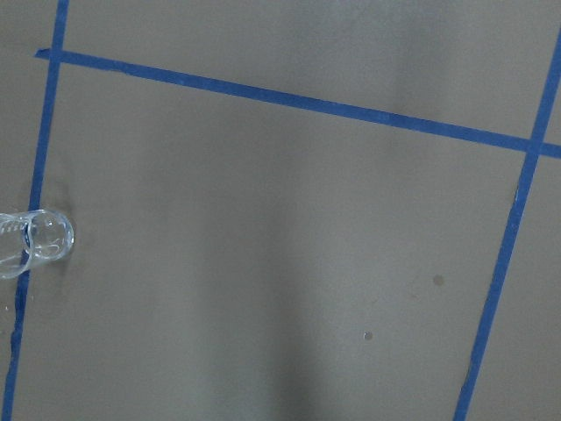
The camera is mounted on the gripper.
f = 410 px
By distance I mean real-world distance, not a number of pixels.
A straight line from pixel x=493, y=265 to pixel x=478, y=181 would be 7.0 cm long.
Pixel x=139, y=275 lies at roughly 35.8 cm from the camera.
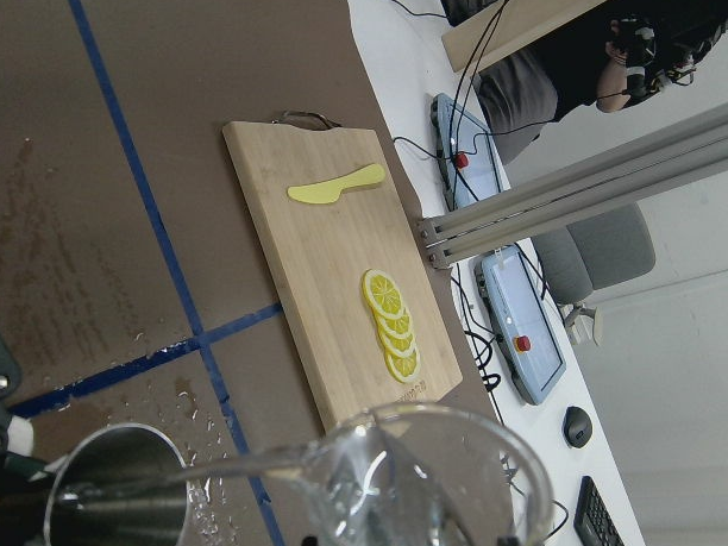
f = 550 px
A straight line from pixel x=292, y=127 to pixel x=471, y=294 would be 57.1 cm long.
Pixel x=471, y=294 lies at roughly 102.1 cm from the camera.
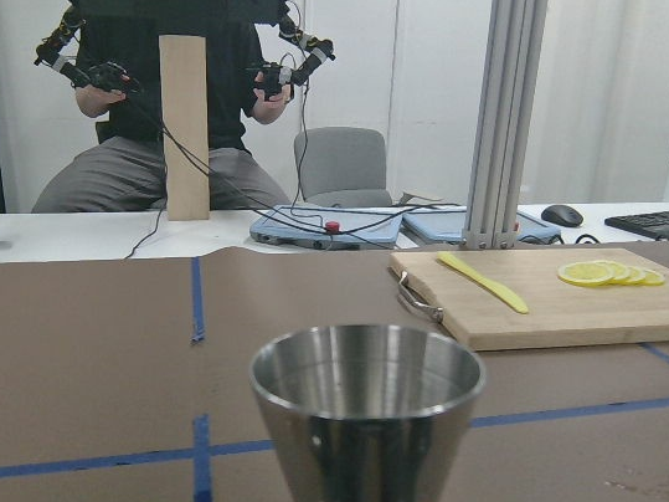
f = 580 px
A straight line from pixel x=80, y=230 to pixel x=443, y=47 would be 203.5 cm long.
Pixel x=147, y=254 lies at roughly 107.0 cm from the camera.
